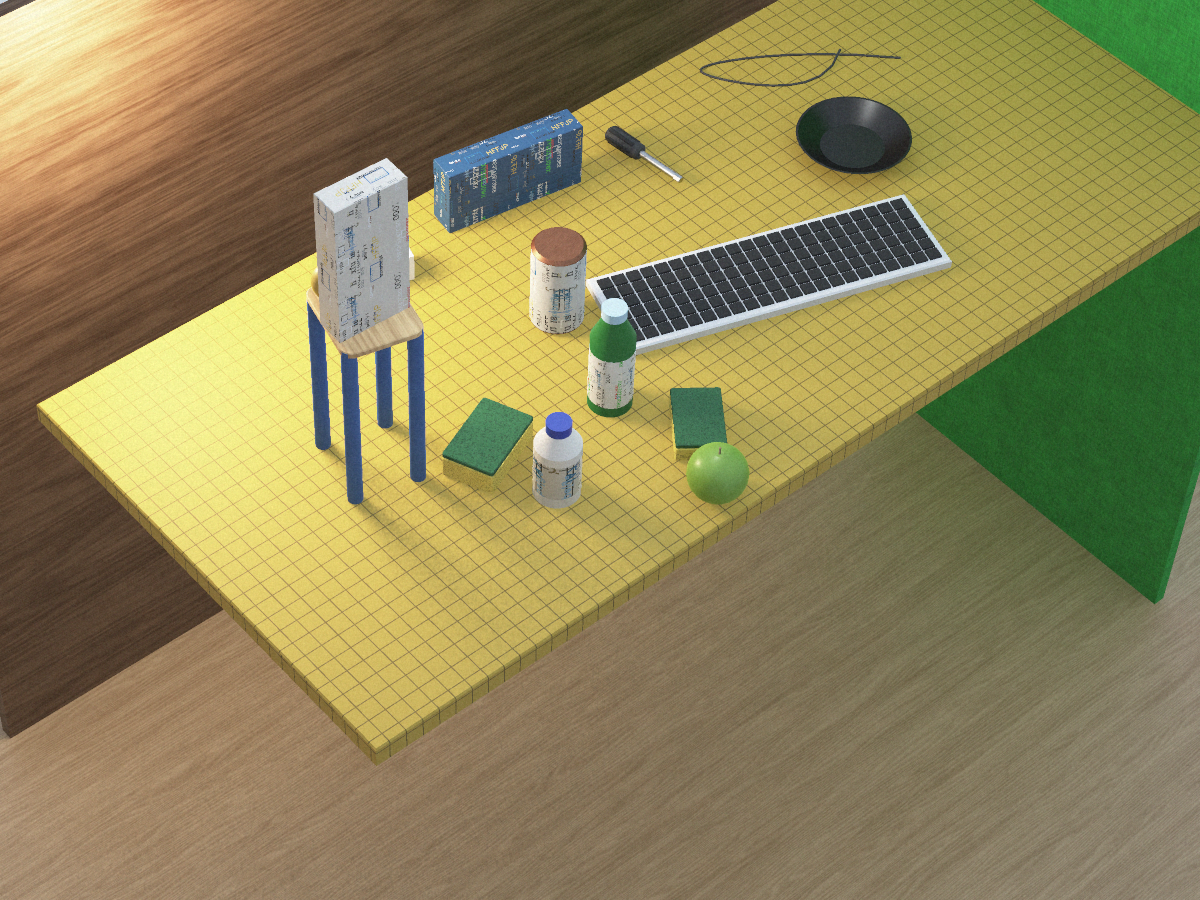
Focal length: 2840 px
Query: Who is nearer to the camera, the bottle located at (557, 462) or pixel (989, 714)? Tell me briefly.
Result: The bottle located at (557, 462) sits closer.
Query: The sponge located at (695, 419): less than 6m from camera? True or false?
Result: True
Query: Give the range difference of pixel (817, 110) relative to pixel (570, 554). Tell me briefly.
Result: by 0.49m
Query: For this image, determine the depth of the keyboard located at (773, 272). Tell me briefly.
Result: 3.47m, roughly.
Query: By how much does the camera's distance to pixel (784, 513) exceed its distance to pixel (247, 280)? Tell me briefly.
Result: Estimated 0.59m.
Query: how far is it the sponge located at (695, 419) to the keyboard located at (773, 272)
Tell me briefly.
Result: 0.28m
Query: Estimate the real-world distance between the bottle located at (557, 462) and pixel (570, 554). Tell me briefly.
Result: Just about 0.10m.
Query: Give the depth of pixel (848, 97) relative to the camera. Tell me briefly.
Result: 3.68m.
